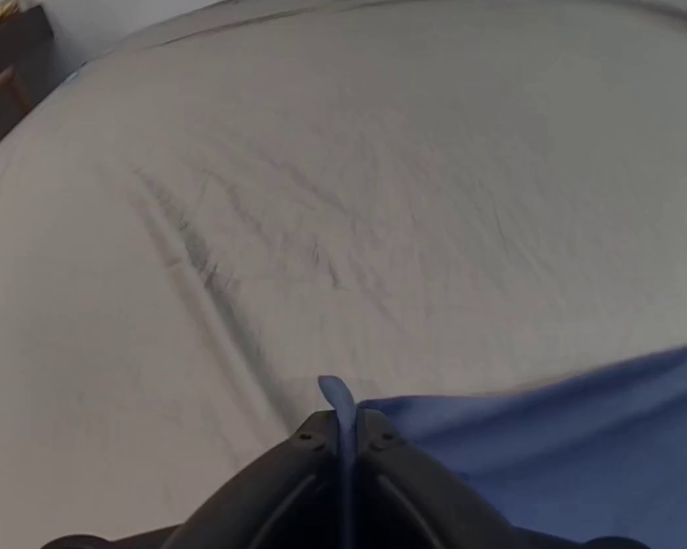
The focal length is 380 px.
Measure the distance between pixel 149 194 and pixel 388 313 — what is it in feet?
0.78

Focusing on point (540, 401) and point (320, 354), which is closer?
point (540, 401)

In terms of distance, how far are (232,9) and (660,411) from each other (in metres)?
1.05

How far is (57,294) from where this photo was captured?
0.791 ft

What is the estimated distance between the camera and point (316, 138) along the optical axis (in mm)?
317

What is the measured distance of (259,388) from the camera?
7.23 inches

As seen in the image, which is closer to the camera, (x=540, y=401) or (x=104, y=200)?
(x=540, y=401)

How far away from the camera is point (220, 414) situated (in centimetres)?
17.7

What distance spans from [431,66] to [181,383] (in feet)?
1.37

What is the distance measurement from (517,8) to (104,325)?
0.82 m

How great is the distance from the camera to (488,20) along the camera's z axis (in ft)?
1.66

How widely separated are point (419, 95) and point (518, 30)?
312mm

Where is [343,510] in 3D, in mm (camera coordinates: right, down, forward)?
(0, 64, 89)

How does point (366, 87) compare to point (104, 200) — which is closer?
point (104, 200)

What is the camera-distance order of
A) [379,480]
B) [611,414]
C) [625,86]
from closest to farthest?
[379,480] → [611,414] → [625,86]

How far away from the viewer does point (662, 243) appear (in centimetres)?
20.2

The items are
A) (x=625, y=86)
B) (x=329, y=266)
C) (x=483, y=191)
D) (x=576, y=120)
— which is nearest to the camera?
(x=329, y=266)

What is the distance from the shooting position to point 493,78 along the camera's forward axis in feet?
1.19

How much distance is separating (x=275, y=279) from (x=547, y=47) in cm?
51.0

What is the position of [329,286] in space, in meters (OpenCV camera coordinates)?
(-0.008, 0.007, 0.218)

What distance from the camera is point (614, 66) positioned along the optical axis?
378 mm

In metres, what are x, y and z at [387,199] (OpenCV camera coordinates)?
(0.031, -0.052, 0.258)

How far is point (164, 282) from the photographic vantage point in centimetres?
23.5
